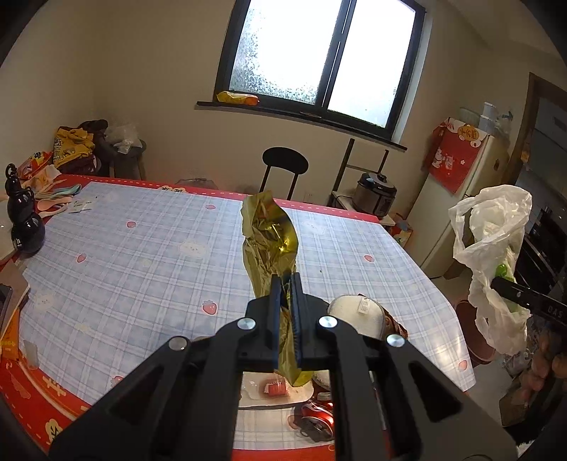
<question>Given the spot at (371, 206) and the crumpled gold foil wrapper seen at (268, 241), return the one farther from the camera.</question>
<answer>the spot at (371, 206)</answer>
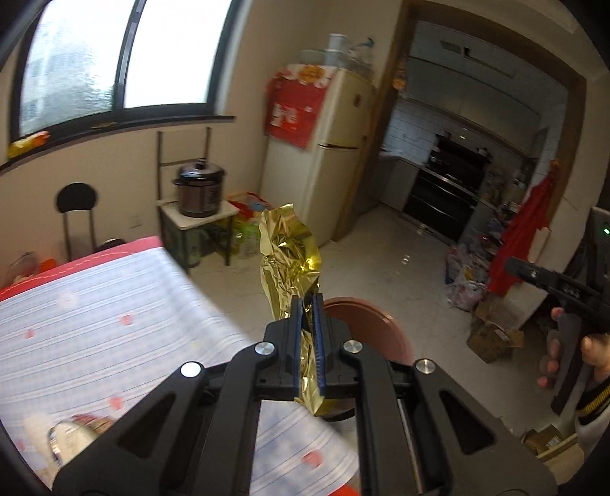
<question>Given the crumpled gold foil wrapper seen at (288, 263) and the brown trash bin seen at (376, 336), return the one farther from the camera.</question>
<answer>the brown trash bin</answer>
